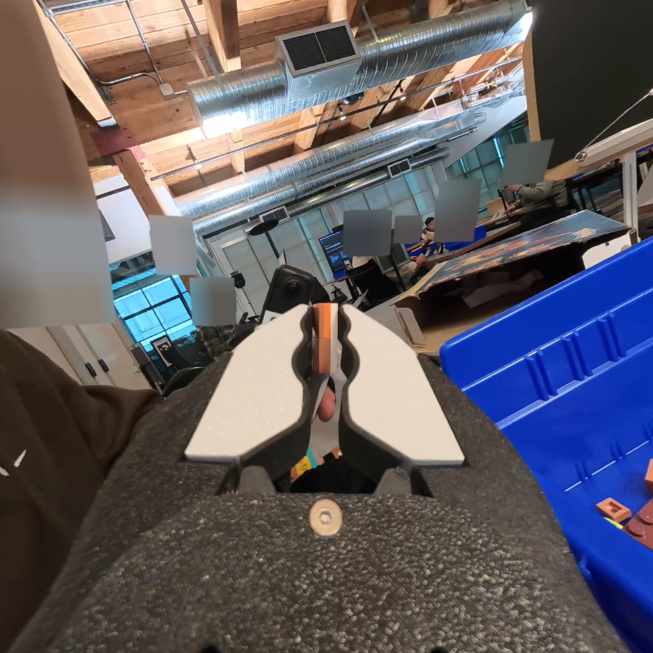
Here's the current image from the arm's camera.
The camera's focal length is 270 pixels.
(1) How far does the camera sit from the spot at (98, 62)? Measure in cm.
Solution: approximately 238.7 centimetres
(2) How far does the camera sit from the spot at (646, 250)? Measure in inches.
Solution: approximately 6.0 inches
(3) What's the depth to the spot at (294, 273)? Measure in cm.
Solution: approximately 28.5 centimetres
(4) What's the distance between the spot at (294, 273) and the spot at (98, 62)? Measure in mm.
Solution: approximately 3642 millimetres
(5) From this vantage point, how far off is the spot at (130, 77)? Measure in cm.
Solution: approximately 253.8 centimetres
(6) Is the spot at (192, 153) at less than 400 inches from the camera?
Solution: yes
